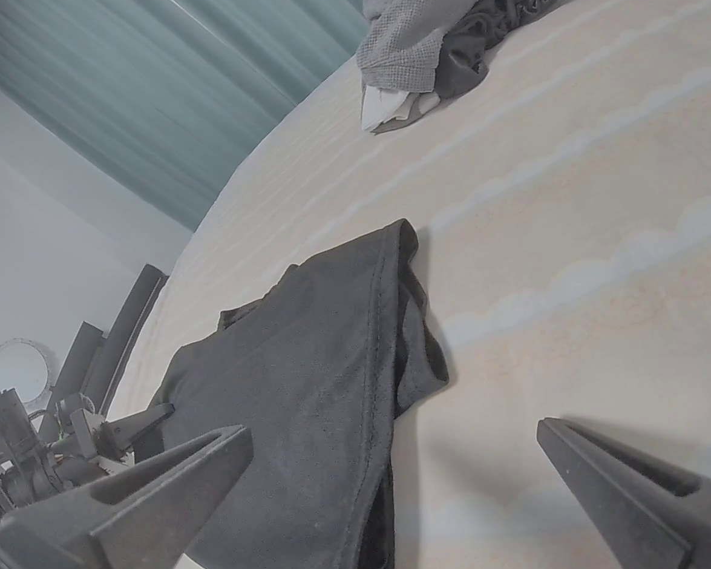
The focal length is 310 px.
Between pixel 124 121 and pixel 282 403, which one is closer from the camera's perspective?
pixel 282 403

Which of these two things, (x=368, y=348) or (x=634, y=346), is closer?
(x=634, y=346)

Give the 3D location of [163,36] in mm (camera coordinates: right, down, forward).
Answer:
(-1056, -1291, 1247)

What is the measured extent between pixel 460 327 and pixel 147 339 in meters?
0.994

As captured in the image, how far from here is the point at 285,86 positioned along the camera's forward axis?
4.824 feet

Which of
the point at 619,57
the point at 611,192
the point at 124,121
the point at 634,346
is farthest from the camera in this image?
the point at 124,121

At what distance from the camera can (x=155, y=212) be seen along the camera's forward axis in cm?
238.9

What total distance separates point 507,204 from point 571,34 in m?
0.190

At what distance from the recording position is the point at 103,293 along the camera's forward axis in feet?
7.361

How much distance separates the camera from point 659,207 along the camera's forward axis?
3.44 inches

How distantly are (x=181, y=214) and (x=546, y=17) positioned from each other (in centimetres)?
280.9

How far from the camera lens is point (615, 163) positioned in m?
0.110

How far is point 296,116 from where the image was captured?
1.047 metres

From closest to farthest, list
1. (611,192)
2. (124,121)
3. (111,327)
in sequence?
(611,192) → (124,121) → (111,327)

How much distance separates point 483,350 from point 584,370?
0.042 metres

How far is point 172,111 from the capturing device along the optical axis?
5.410ft

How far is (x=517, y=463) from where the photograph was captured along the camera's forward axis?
90 millimetres

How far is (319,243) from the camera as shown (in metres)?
0.294

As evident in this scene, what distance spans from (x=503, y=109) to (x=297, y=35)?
60.44 inches

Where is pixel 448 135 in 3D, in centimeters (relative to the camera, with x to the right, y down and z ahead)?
(7.2, -11.9, 22.8)

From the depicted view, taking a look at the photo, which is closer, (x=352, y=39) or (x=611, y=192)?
(x=611, y=192)

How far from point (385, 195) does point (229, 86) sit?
5.794 ft

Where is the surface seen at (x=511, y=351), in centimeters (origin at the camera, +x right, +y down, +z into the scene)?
(6.1, 2.7, 11.3)
